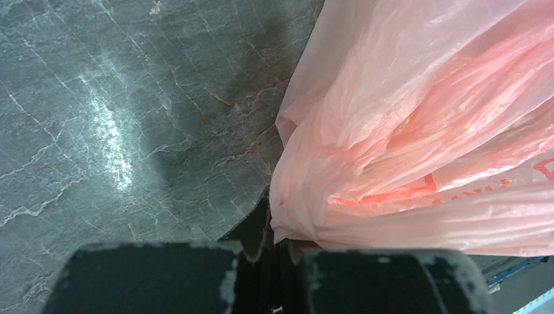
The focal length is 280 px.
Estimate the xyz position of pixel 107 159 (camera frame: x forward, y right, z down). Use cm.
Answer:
(13.4, -8.3, 0.0)

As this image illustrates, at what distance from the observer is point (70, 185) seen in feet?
0.429

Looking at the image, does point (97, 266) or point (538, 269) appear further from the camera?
point (538, 269)

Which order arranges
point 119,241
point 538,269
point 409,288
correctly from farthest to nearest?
1. point 538,269
2. point 119,241
3. point 409,288

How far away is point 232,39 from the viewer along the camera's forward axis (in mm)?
145

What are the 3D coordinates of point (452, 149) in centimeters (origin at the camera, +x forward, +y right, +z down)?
(14.6, 8.8, -0.5)

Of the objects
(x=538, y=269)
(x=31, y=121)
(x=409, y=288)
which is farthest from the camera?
(x=538, y=269)

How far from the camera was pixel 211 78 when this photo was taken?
145mm

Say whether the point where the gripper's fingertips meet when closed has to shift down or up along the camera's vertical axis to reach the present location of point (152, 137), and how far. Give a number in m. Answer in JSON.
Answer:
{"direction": "up", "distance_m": 0.028}

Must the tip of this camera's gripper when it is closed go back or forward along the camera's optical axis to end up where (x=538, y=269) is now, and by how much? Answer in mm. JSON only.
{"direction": "forward", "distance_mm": 147}

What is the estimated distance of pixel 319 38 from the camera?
0.519 feet

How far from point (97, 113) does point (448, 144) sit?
0.171 m

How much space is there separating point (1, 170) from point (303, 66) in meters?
0.149

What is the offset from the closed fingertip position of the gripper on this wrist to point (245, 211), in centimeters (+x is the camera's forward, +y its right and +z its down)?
(1.6, -1.9, 1.3)

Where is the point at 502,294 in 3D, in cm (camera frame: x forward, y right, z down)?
(28.0, 22.1, 13.6)

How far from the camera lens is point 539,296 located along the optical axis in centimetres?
30.8

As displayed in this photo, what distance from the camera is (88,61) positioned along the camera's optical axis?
124 mm

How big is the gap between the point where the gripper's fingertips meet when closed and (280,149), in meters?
0.029

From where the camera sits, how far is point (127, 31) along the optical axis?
12.8 centimetres

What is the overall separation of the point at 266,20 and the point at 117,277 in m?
0.146

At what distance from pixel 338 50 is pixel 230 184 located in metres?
0.094

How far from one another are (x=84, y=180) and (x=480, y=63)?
200mm

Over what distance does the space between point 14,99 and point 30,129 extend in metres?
0.013

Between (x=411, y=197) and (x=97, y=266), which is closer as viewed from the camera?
(x=97, y=266)

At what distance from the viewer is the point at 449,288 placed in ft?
0.099

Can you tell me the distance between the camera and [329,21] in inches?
6.21
